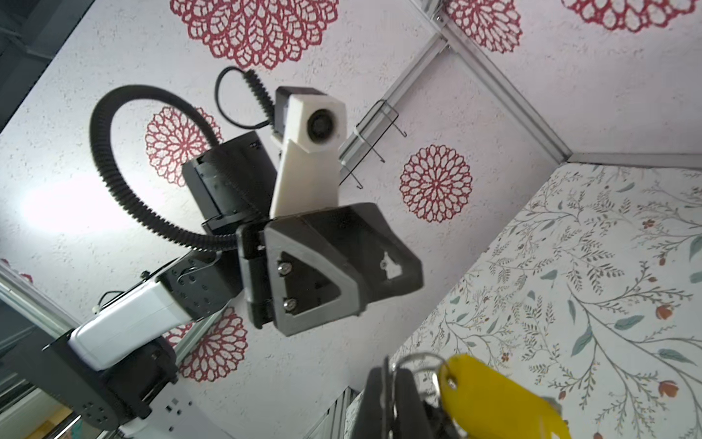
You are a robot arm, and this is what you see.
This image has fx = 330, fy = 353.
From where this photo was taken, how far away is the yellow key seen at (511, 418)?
Around 92 mm.
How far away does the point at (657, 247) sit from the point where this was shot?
About 342 mm from the camera.
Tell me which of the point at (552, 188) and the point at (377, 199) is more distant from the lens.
The point at (377, 199) is the more distant one.
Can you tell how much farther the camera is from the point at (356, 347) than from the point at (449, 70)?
Roughly 133 mm farther from the camera.
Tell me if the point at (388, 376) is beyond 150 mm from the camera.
no
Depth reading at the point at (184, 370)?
It's about 864 mm away.
